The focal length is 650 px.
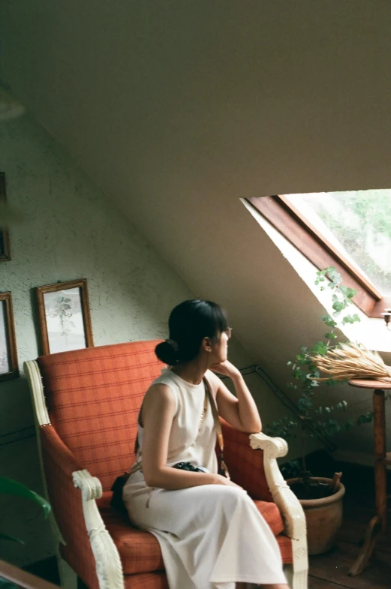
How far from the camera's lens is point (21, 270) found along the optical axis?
2910 millimetres

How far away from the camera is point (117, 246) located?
3.26m

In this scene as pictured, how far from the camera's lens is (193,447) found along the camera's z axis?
7.93ft

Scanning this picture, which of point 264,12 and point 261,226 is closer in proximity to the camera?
point 264,12

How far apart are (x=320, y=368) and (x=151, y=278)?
3.23 ft

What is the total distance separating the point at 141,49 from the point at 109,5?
7.1 inches

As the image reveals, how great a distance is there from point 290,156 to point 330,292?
100 centimetres

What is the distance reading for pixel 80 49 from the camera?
2.39 metres

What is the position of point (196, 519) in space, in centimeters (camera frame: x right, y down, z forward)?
(0, 73, 212)

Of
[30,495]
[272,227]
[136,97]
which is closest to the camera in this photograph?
[30,495]

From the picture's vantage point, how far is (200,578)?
6.75 feet

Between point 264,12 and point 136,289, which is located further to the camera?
point 136,289

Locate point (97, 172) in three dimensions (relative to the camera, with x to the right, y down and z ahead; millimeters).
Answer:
(-470, -584, 3105)

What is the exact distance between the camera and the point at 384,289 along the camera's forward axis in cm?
329

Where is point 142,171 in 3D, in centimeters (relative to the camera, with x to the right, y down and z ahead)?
(-24, -56, 293)

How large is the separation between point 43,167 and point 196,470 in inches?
61.3

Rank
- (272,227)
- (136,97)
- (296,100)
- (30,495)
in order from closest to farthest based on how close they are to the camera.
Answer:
(30,495) < (296,100) < (136,97) < (272,227)

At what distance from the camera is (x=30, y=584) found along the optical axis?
946 millimetres

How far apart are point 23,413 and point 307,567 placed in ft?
4.51

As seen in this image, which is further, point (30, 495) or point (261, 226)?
point (261, 226)

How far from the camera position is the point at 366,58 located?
1.80 metres

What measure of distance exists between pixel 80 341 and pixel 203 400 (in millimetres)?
875

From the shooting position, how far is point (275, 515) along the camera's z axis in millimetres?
2354
